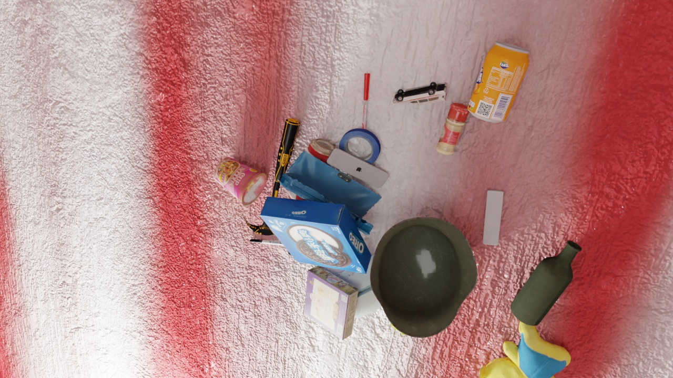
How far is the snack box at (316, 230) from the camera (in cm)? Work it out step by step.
Opposite edges: (263, 220), (363, 239)
Physical size across the view ≈ 23.6 cm
Size in the image = √((363 − 263)² + (239 − 220)²) = 102 px
Focal length ≈ 480 px
Distance = focal length × physical size / size in the image = 480 × 23.6 / 102 = 111.1 cm
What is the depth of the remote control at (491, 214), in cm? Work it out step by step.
Opposite edges: (495, 190), (490, 245)
Physical size across the view ≈ 12.4 cm
Size in the image = √((495 − 490)² + (245 − 190)²) = 55 px
Distance = focal length × physical size / size in the image = 480 × 12.4 / 55 = 108.2 cm
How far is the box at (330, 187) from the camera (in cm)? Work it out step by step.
Opposite edges: (282, 175), (372, 226)
Physical size across the view ≈ 23.9 cm
Size in the image = √((372 − 282)² + (226 − 175)²) = 103 px
Distance = focal length × physical size / size in the image = 480 × 23.9 / 103 = 111.4 cm
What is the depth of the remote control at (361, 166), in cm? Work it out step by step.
Opposite edges: (329, 155), (385, 182)
Physical size across the view ≈ 14.3 cm
Size in the image = √((385 − 329)² + (182 − 155)²) = 62 px
Distance = focal length × physical size / size in the image = 480 × 14.3 / 62 = 110.7 cm
